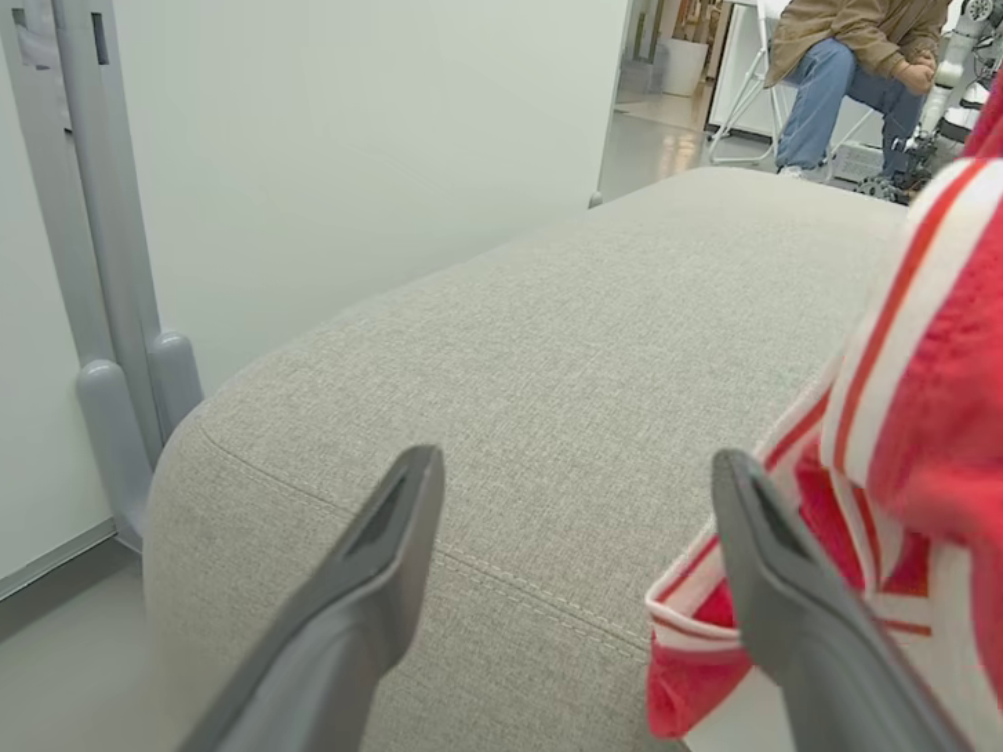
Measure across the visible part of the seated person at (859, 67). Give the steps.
Physical span ≈ 52.0 cm
Opposite edges: (770, 67), (936, 67)
Apparent span = 936 - 770 = 166 px
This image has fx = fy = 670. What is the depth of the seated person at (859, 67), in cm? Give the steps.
Depth = focal length · physical span / apparent span = 670 · 52.0 / 166 = 209.9 cm
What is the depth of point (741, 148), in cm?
344.6
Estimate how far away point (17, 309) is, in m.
0.481
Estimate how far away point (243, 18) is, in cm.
55.5
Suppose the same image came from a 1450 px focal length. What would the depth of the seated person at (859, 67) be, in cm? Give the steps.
Depth = focal length · physical span / apparent span = 1450 · 52.0 / 166 = 454.2 cm
